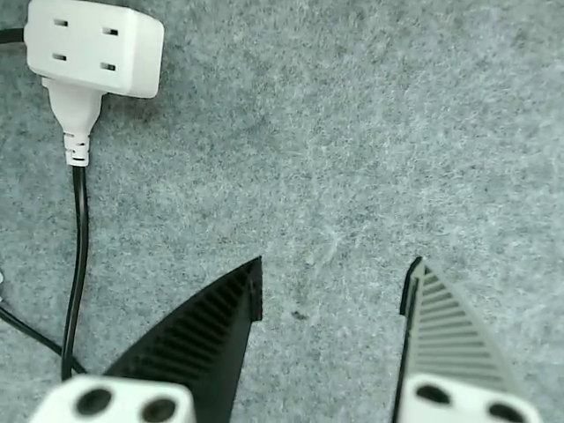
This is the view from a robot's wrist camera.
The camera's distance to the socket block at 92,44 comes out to 5 inches.
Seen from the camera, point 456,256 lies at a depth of 7 inches.
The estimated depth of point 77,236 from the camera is 7 inches.
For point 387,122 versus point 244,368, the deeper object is point 244,368.
